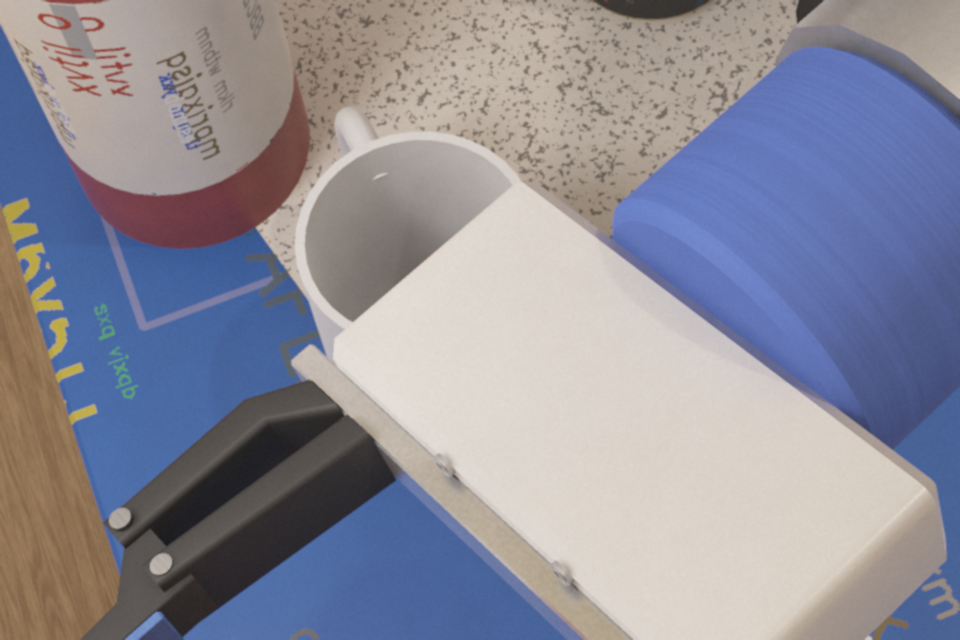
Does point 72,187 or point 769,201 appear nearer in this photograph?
point 769,201

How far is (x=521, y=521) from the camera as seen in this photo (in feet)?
1.19

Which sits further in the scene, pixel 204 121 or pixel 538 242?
pixel 204 121

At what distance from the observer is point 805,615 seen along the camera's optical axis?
0.34 metres

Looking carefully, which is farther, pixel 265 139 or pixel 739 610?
pixel 265 139

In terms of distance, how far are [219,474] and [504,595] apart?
0.29 m

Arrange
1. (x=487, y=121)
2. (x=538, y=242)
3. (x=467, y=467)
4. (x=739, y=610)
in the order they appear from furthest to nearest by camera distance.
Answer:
(x=487, y=121) > (x=538, y=242) > (x=467, y=467) > (x=739, y=610)

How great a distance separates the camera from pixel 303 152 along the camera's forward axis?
2.433ft

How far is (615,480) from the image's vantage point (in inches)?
14.14

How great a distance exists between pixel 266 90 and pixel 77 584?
41.27 inches

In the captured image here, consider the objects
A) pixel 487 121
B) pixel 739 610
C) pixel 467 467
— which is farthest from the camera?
pixel 487 121

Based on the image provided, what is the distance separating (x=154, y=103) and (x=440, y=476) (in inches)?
11.98

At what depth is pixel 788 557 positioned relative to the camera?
1.119ft

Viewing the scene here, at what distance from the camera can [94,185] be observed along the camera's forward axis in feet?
2.34

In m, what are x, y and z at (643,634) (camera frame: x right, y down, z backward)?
(0.028, 0.054, -0.342)

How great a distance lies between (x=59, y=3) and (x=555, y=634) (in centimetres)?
25.6

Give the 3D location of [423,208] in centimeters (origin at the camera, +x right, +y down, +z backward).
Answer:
(-1.9, -3.7, -66.8)

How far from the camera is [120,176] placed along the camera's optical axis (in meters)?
0.69

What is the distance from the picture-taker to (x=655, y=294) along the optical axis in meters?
0.38

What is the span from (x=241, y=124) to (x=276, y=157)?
3.6 cm

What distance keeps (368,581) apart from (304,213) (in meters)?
0.13

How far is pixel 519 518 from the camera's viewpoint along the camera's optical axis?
0.36 m

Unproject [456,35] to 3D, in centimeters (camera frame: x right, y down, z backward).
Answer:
(-0.9, -10.9, -76.8)
